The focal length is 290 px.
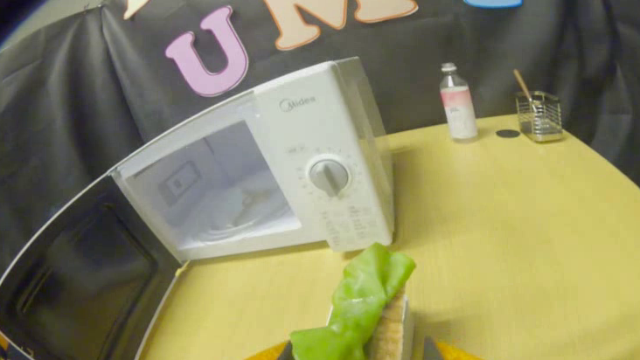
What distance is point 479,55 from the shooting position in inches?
20.43

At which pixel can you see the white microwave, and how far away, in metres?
[336, 170], 0.286 metres

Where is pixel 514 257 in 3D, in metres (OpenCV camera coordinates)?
(0.205, 0.084, 0.231)

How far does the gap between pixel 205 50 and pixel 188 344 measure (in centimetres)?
82.0

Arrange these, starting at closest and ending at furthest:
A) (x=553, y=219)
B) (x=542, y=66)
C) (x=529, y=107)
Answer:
1. (x=553, y=219)
2. (x=529, y=107)
3. (x=542, y=66)

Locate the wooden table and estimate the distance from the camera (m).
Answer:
(546,259), 0.206 m

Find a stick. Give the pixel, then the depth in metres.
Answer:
(522, 84), 0.444 metres

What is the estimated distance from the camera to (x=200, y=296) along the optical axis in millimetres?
388

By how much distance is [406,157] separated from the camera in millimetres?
553

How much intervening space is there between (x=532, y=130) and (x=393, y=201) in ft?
1.086

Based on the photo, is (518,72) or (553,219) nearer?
(553,219)

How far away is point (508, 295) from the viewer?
19.4cm

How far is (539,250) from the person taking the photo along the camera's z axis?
0.222m

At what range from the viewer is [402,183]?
0.466m

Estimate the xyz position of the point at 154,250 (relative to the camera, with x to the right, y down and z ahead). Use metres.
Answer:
(-0.284, 0.116, 0.397)

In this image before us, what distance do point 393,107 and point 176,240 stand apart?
1.936ft

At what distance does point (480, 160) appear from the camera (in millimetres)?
442

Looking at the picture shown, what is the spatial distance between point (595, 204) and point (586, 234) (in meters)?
0.077

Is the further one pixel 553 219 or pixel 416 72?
pixel 416 72

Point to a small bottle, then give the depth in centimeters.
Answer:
(457, 104), 48.7 centimeters

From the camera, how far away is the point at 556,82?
1.551 ft

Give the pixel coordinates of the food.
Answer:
(355, 337)
